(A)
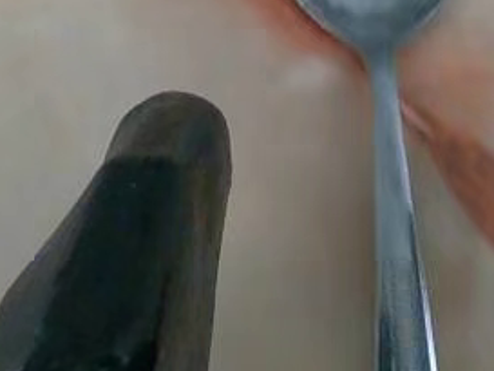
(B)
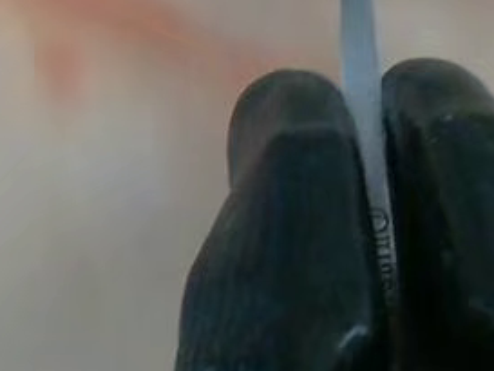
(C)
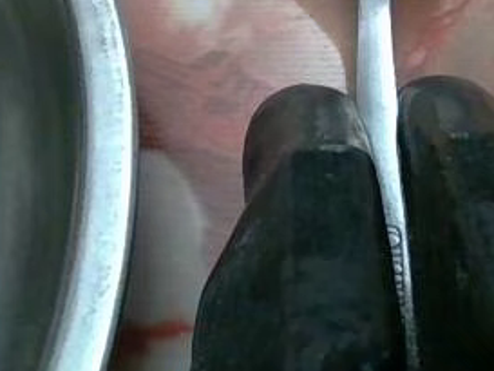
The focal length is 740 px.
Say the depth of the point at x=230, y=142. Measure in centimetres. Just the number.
11.7

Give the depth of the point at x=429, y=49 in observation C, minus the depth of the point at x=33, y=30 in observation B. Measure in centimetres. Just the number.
-5.4

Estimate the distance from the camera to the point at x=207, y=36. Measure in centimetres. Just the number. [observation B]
16.9

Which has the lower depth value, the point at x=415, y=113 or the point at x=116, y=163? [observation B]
point at x=415, y=113

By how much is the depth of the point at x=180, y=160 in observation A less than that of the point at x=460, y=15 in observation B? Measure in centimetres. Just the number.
8.8

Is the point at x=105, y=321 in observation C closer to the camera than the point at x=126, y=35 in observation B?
yes

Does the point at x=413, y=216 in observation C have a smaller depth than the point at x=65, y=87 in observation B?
yes

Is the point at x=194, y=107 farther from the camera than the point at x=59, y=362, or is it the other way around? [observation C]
point at x=194, y=107

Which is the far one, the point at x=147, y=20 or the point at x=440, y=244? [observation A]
point at x=147, y=20

